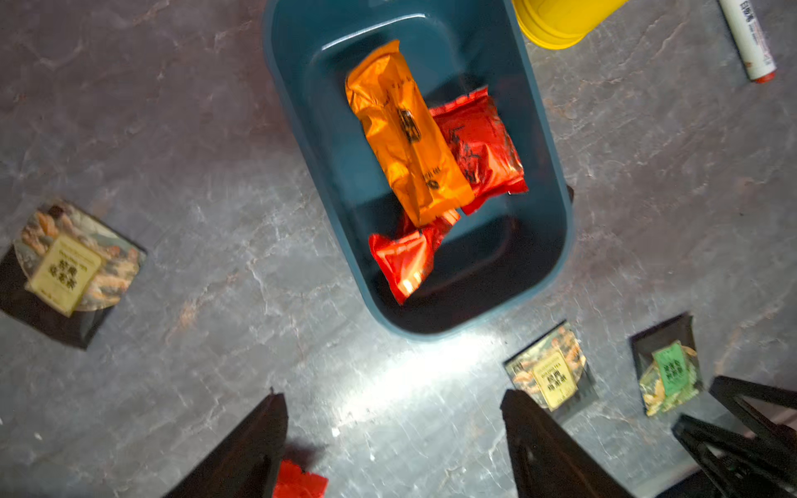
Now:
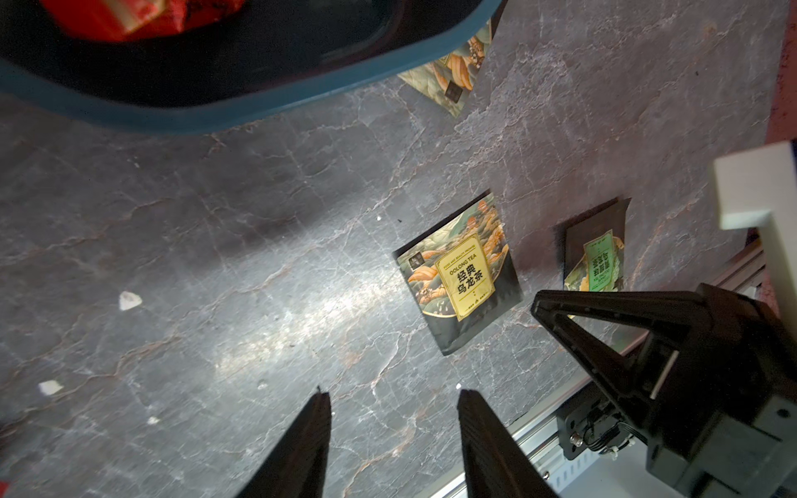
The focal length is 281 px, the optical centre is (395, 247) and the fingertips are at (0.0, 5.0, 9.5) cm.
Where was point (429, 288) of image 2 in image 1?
[527, 386]
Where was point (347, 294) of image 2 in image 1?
[475, 389]
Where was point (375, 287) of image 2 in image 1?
[491, 385]
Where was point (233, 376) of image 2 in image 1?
[412, 436]
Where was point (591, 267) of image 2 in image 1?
[663, 372]
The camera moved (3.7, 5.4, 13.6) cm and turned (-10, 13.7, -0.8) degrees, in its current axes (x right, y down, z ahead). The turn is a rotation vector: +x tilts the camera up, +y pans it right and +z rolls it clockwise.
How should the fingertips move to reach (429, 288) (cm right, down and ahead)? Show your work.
In image 1: (527, 386)
Lens distortion: small, but non-square pixels can throw off triangulation
Depth: about 19.0 cm
Right of the camera: about 2.3 cm
Down from the camera: about 2.6 cm
Offset = (right, down, depth) - fingertips = (2.3, 2.6, 19.0) - (0.0, 5.0, 9.5) = (2.3, -2.4, 9.5) cm
Would closing now pinch that exact spot? no
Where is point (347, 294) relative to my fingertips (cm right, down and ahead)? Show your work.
In image 1: (475, 389)
Lens distortion: small
With the camera's turn undone = (475, 389) rotated by (10, -13.7, 0.8) degrees = (401, 329)
Parallax in x = 401 - 347 = 54 px
Pixels from centre = 401 - 395 = 6 px
Depth = (focal length * move right - pixels from centre * move ahead) / parallax = (281 * 3.7 - 6 * 13.6) / 54 = (1039.7 - 81.6) / 54 = 958.1 / 54 = 17.7 cm
Right of the camera: about -3.0 cm
Down from the camera: about 2.8 cm
Offset = (right, down, depth) - fingertips = (-3.0, 2.8, 17.7) - (0.0, 5.0, 9.5) = (-3.0, -2.2, 8.2) cm
Would closing now pinch that exact spot? no
